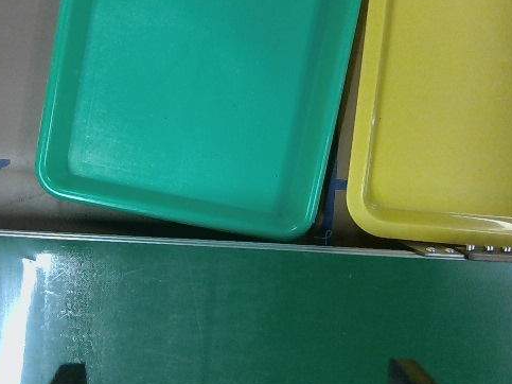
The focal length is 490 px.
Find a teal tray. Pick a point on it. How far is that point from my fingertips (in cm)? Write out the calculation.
Where the fingertips would meet: pixel (233, 371), depth ≈ 16.0 cm
Teal tray: pixel (202, 51), depth ≈ 44.6 cm
Ahead = object depth − fingertip depth = 44.6 − 16.0 = 28.6 cm
Right of the fingertips ≈ -0.7 cm
Down from the fingertips ≈ -18.7 cm
Total distance = √(ahead² + right² + down²) = √(28.6² + (-0.7)² + (-18.7)²) = 34.2 cm
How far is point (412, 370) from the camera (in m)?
0.134
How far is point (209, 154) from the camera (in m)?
0.454
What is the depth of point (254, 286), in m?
0.394
